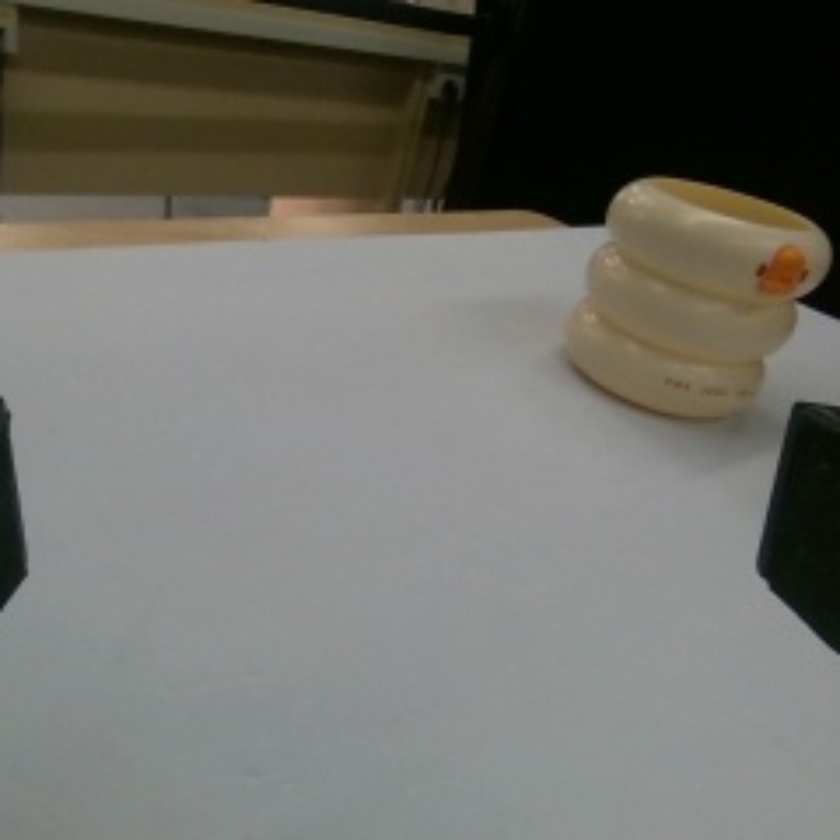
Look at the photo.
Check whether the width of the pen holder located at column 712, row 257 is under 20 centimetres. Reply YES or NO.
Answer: YES.
